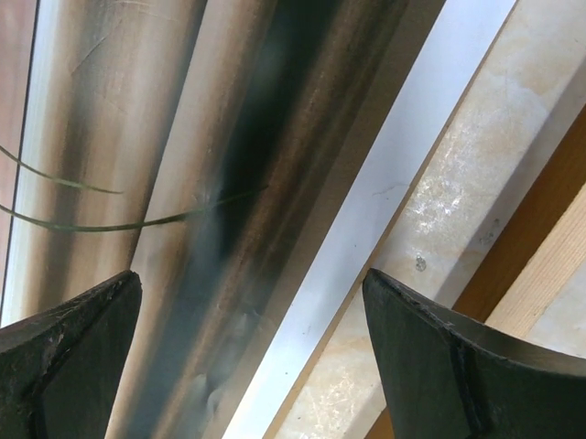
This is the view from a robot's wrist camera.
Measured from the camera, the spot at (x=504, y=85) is 12.4 cm away.
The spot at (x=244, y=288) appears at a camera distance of 15.6 cm.
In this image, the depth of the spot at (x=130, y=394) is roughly 18.1 cm.
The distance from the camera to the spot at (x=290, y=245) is 14.7 cm.
